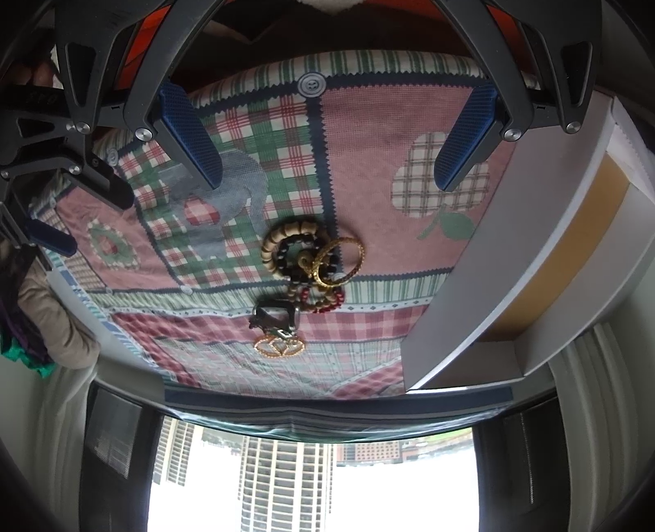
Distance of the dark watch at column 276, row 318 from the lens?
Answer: about 40.1 centimetres
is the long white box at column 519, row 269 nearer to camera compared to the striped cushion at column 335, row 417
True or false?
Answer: true
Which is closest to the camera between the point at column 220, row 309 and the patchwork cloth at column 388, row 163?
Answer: the patchwork cloth at column 388, row 163
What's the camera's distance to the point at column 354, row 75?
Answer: about 16.6 centimetres
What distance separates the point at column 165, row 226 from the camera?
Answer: about 27.6 centimetres
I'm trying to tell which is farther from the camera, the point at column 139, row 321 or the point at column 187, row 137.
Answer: the point at column 139, row 321
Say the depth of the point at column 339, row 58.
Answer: about 16.0 centimetres
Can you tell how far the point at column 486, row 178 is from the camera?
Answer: about 21.9 centimetres
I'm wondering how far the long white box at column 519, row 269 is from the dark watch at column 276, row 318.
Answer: about 35.0 centimetres
